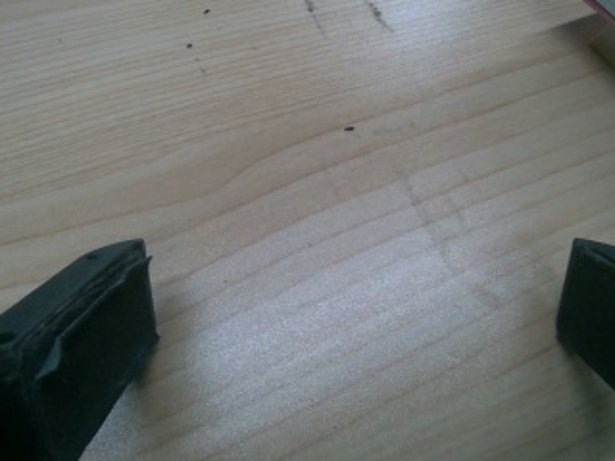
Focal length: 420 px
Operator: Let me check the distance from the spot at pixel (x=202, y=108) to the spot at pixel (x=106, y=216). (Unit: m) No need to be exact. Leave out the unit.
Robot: 0.04
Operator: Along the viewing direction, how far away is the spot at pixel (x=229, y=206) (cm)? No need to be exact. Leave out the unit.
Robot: 11
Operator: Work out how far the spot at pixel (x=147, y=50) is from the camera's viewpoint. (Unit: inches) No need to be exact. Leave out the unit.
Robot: 5
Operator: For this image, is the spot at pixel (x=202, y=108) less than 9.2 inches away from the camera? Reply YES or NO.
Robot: YES
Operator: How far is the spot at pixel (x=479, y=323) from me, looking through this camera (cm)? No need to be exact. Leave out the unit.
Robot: 10
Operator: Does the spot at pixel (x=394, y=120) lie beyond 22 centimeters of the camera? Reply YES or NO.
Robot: NO
